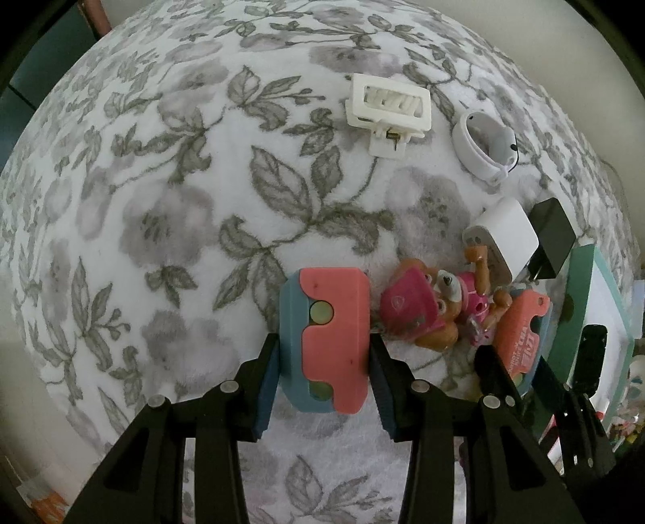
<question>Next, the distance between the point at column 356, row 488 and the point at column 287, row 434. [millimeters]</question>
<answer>66</answer>
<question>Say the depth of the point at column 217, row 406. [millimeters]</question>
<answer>66</answer>
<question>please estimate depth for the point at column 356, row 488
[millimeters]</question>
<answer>118</answer>
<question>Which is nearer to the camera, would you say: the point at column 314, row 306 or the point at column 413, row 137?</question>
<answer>point at column 314, row 306</answer>
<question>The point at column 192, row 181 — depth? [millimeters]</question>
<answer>128</answer>
